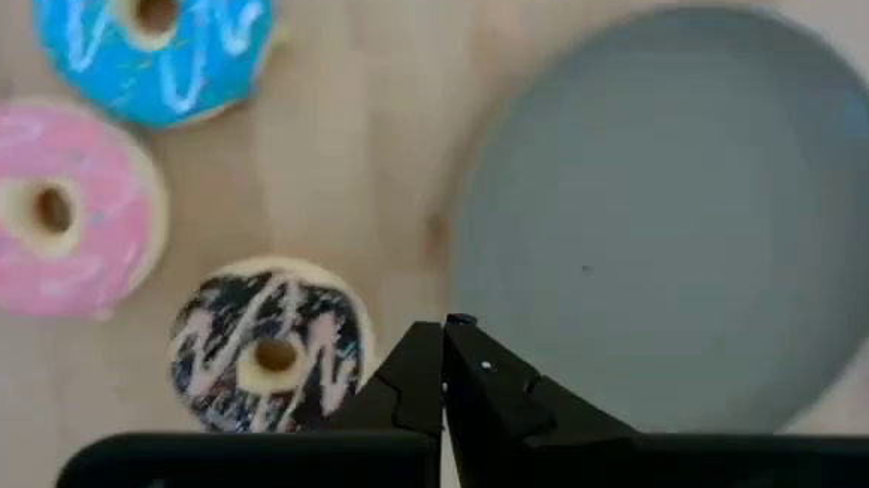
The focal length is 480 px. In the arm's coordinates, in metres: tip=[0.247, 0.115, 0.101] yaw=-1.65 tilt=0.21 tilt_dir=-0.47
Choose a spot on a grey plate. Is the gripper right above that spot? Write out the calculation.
Grey plate: at (675, 203)
Spot straight below the gripper: (394, 248)
Offset right in the image ≈ 0.142 m
Offset up in the image ≈ 0.020 m
Image right, in the arm's axes = (cos(yaw), sin(yaw)) = (cos(-1.65), sin(-1.65)) = (-0.079, -0.997)
Image up, in the arm's axes = (-sin(yaw), cos(yaw)) = (0.997, -0.079)
Move = offset right × image right + offset up × image up = 0.142 × (-0.079, -0.997) + 0.020 × (0.997, -0.079) = (0.009, -0.143) m
Target = tip + move = (0.247, 0.115) + (0.009, -0.143) = (0.256, -0.028) m
Distance to move = √(0.009² + (-0.143)²) = 0.143 m
Lined up (within 0.02 m)? 0.143 ≥ 0.02, so no
